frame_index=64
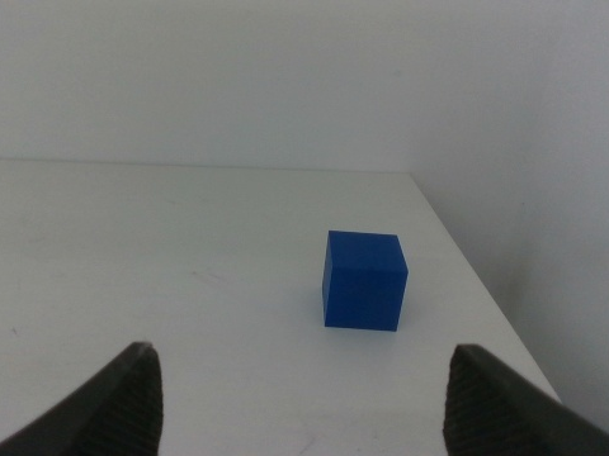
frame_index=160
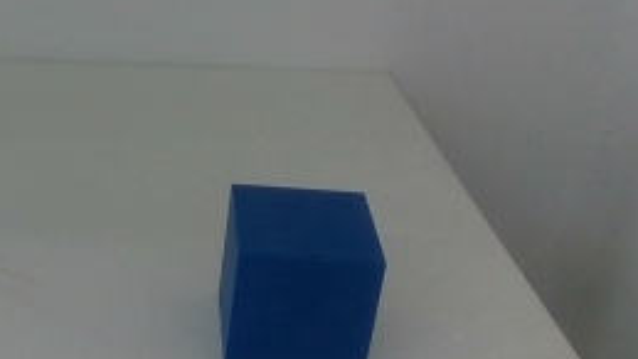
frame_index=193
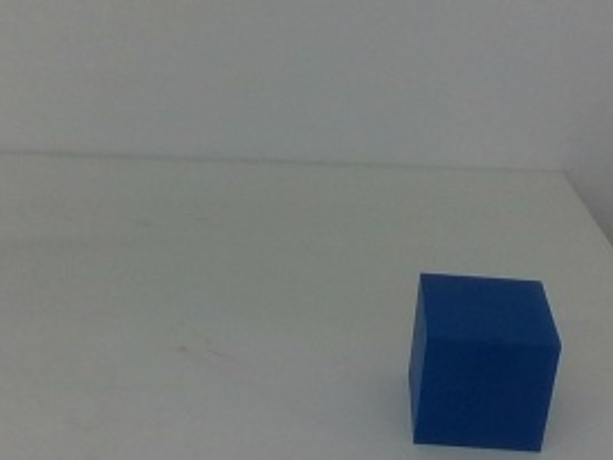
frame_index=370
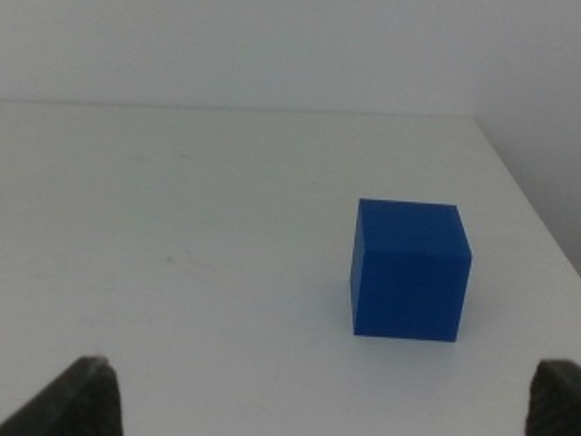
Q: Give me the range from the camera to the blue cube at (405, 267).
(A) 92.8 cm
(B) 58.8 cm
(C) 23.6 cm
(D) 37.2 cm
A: D
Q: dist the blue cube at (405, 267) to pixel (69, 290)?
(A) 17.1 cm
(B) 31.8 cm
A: A
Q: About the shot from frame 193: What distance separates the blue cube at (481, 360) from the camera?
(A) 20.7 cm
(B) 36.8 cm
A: B
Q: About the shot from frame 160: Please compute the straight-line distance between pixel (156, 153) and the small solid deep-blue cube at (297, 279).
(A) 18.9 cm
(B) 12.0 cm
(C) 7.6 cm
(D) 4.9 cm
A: A
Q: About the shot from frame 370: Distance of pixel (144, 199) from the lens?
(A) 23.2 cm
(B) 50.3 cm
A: B
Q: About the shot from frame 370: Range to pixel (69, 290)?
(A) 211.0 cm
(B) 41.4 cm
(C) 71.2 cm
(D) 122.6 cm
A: B
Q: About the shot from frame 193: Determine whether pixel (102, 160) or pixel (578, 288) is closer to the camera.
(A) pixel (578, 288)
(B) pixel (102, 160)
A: A
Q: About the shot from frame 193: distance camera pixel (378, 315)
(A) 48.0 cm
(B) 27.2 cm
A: A
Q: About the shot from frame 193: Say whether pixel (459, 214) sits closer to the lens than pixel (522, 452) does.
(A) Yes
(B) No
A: B
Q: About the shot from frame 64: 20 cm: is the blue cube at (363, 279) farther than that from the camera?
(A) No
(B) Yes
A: B
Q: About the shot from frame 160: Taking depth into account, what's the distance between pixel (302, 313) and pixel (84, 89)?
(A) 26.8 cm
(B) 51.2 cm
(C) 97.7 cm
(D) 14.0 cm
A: A
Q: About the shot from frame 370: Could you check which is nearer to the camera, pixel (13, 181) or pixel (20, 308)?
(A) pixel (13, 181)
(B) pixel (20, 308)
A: B
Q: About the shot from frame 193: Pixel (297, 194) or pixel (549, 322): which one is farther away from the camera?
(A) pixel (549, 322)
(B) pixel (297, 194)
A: B
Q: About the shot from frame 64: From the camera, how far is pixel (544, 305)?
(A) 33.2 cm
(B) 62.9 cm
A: B
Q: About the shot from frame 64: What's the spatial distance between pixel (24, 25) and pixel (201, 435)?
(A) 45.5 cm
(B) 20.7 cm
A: A
